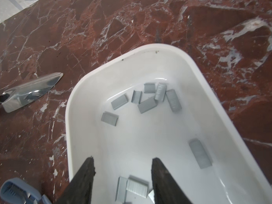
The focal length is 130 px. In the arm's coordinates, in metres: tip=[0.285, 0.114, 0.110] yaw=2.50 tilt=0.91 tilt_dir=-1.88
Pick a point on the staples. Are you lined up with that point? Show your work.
Staples: at (147, 104)
Where the gripper would land if lowered straight down: (147, 154)
Gap right in the picture ≈ 0.006 m
Gap up in the picture ≈ 0.064 m
Picture right, in the arm's axes = (cos(yaw), sin(yaw)) = (cos(2.50), sin(2.50)) = (-0.801, 0.598)
Picture up, in the arm's axes = (-sin(yaw), cos(yaw)) = (-0.598, -0.801)
Move = gap right · picture right + gap up · picture up = 0.006 · (-0.801, 0.598) + 0.064 · (-0.598, -0.801) = (-0.043, -0.048) m
Goal = tip + move = (0.285, 0.114) + (-0.043, -0.048) = (0.242, 0.066) m
Length of the move = √((-0.043)² + (-0.048)²) = 0.064 m
Lined up (within 0.02 m)? 0.064 ≥ 0.02, so no
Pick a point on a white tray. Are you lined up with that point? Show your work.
White tray: at (68, 132)
Where the gripper would land if lowered straight down: (147, 154)
Gap right in the picture ≈ -0.082 m
Gap up in the picture ≈ 0.025 m
Picture right, in the arm's axes = (cos(yaw), sin(yaw)) = (cos(2.50), sin(2.50)) = (-0.801, 0.598)
Picture up, in the arm's axes = (-sin(yaw), cos(yaw)) = (-0.598, -0.801)
Move = gap right · picture right + gap up · picture up = -0.082 · (-0.801, 0.598) + 0.025 · (-0.598, -0.801) = (0.051, -0.069) m
Goal = tip + move = (0.285, 0.114) + (0.051, -0.069) = (0.336, 0.045) m
Length of the move = √(0.051² + (-0.069)²) = 0.086 m
Lined up (within 0.02 m)? 0.086 ≥ 0.02, so no
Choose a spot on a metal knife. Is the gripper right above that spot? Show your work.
Metal knife: at (23, 96)
Where the gripper would land if lowered straight down: (147, 154)
Gap right in the picture ≈ -0.270 m
Gap up in the picture ≈ 0.109 m
Picture right, in the arm's axes = (cos(yaw), sin(yaw)) = (cos(2.50), sin(2.50)) = (-0.801, 0.598)
Picture up, in the arm's axes = (-sin(yaw), cos(yaw)) = (-0.598, -0.801)
Move = gap right · picture right + gap up · picture up = -0.270 · (-0.801, 0.598) + 0.109 · (-0.598, -0.801) = (0.151, -0.249) m
Goal = tip + move = (0.285, 0.114) + (0.151, -0.249) = (0.436, -0.135) m
Length of the move = √(0.151² + (-0.249)²) = 0.291 m
Lined up (within 0.02 m)? 0.291 ≥ 0.02, so no
